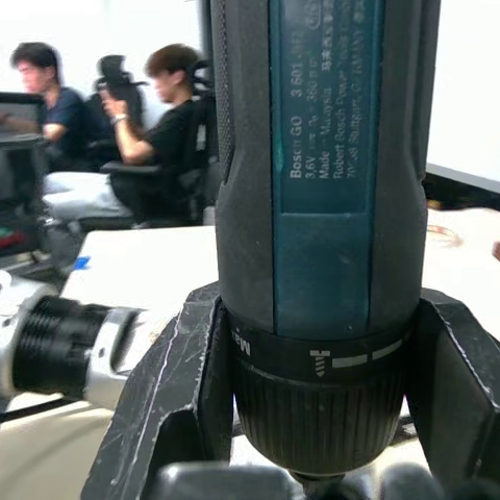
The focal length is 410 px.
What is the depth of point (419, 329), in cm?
7.8
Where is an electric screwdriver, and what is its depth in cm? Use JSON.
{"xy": [325, 80], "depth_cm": 5.8}
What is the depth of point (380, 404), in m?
0.076
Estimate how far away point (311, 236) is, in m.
0.063
